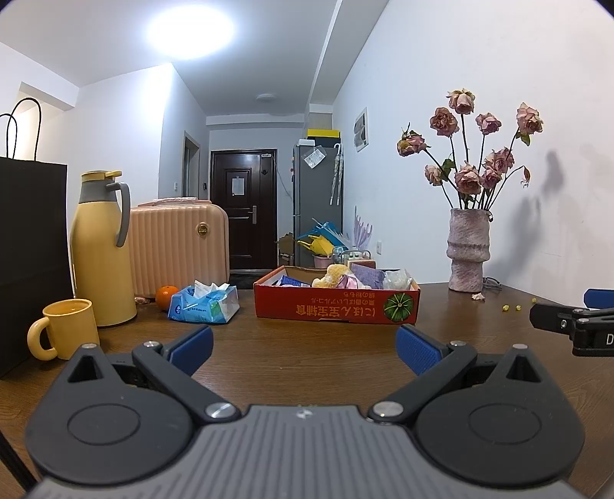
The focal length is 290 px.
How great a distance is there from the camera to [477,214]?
0.686m

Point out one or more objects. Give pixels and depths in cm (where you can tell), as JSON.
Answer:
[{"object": "yellow plush", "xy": [335, 273]}, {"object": "yellow mug", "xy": [67, 328], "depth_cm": 30.9}, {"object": "yellow thermos", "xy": [102, 250], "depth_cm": 44.7}, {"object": "purple cloth", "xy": [367, 275], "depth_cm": 64.1}, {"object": "orange", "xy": [166, 294], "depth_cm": 57.6}, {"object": "clear crinkled bag", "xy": [397, 278]}]

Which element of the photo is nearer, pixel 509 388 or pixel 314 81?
pixel 509 388

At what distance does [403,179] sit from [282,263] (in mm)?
3381

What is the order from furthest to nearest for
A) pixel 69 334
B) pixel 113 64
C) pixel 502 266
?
pixel 113 64 > pixel 502 266 > pixel 69 334

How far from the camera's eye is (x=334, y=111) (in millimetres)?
3555

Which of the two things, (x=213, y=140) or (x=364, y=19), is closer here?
(x=364, y=19)

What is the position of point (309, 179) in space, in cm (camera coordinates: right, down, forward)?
(4.4, -88.3, 320.9)

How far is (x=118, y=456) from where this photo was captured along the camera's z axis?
36 mm

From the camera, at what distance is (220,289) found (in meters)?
0.566

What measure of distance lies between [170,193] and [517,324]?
3326 millimetres

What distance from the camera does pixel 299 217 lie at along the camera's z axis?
3.259 m

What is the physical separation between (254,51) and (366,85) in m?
1.292

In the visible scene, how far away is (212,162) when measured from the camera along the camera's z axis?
472.0 centimetres

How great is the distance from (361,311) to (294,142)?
476.5cm

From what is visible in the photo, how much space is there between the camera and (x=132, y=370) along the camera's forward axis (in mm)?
79

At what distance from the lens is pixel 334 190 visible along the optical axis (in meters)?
3.254

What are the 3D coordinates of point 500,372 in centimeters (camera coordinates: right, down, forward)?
(6.0, 3.6, 6.8)
